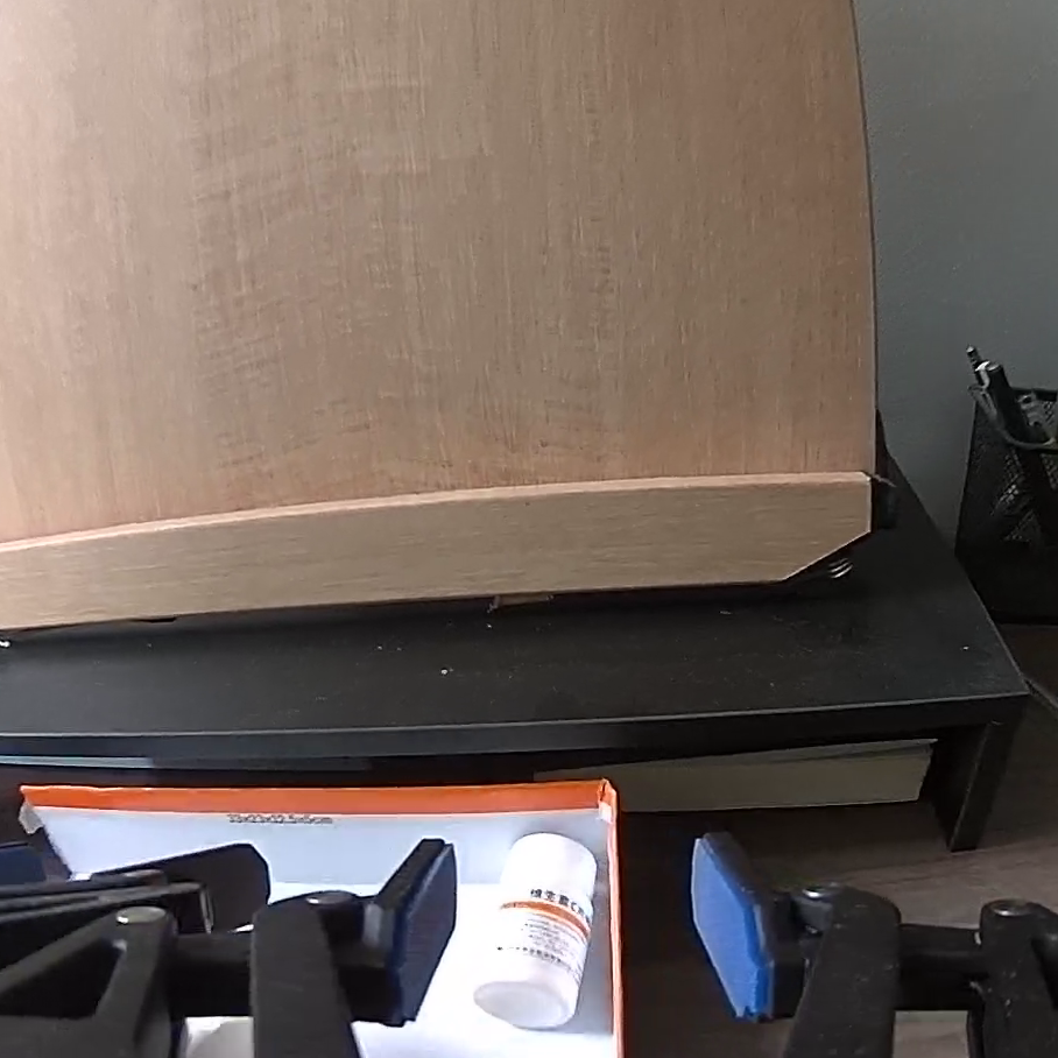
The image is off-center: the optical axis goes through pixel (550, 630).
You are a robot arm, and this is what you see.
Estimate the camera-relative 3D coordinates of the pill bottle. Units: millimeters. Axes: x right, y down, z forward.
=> (-8, 82, 250)
